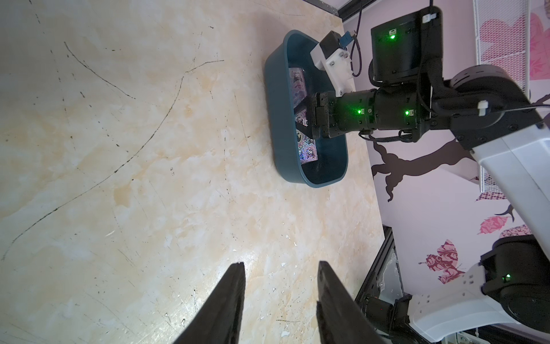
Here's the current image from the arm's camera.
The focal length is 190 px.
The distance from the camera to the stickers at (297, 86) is 38.9cm.
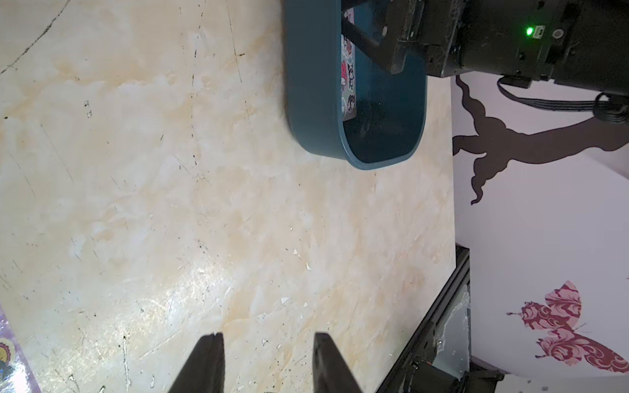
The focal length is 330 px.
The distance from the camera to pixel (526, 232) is 72.8cm.
